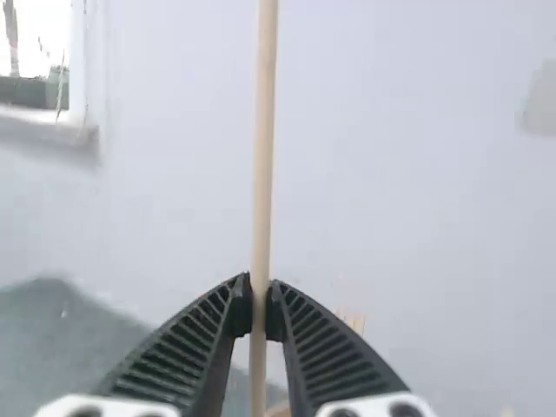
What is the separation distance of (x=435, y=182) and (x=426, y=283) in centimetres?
11.2

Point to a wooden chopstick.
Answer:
(264, 130)

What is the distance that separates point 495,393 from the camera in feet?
1.39

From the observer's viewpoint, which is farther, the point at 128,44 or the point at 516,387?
the point at 128,44

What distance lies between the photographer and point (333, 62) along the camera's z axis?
41.8cm

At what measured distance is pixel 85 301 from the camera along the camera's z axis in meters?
0.59

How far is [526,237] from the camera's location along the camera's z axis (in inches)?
14.86

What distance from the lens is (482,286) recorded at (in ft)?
1.33

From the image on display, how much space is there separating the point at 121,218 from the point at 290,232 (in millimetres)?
282

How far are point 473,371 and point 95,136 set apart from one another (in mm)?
583

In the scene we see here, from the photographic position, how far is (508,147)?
1.210 feet

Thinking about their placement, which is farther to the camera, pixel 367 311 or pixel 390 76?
pixel 367 311

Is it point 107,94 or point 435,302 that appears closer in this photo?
point 435,302

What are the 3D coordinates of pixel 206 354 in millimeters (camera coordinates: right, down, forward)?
(-18, 33, 90)

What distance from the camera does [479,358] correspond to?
423 mm

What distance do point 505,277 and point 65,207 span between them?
0.64 metres

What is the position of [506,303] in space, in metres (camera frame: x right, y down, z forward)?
(0.222, 0.095, 0.399)

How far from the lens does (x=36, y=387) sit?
1.403ft
